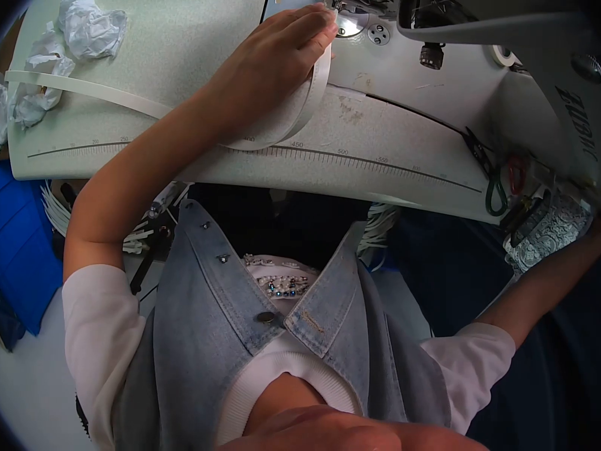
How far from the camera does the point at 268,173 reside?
9.55 inches

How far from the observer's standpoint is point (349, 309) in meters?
0.22

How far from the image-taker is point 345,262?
0.864ft

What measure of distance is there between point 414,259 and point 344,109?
860 millimetres

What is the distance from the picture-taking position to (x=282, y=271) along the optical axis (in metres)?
0.28

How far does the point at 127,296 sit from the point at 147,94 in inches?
8.01

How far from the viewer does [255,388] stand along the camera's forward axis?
162 millimetres

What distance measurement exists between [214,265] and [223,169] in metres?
0.11

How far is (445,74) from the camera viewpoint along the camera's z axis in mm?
186

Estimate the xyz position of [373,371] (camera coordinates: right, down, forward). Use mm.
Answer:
(69, 137, 178)

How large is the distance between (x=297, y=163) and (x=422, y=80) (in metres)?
0.17

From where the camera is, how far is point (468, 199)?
0.29m

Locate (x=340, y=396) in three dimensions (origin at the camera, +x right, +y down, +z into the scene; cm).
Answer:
(3.5, 15.0, 15.9)

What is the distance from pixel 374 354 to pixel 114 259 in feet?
1.01

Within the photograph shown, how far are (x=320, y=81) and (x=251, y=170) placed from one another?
11.8 centimetres

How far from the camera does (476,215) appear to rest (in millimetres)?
312

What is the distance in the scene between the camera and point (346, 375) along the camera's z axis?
167 millimetres

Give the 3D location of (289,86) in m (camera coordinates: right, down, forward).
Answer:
(-0.008, -0.104, 0.151)
